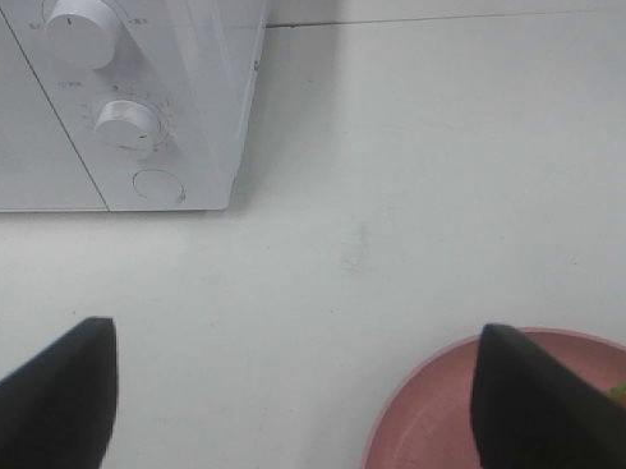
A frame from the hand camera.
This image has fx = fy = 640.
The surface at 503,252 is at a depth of 42.3 cm.
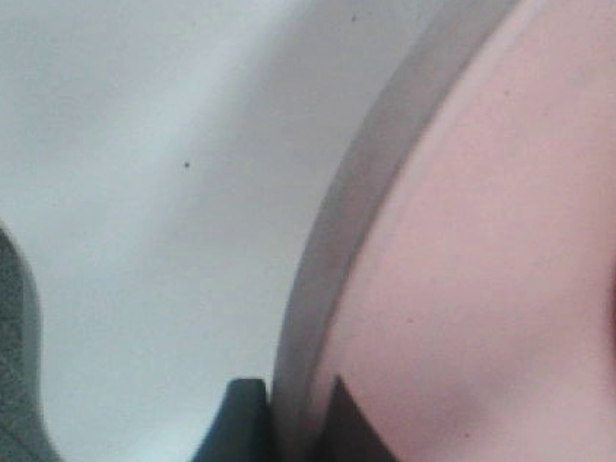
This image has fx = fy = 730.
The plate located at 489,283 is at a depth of 13.4 cm.
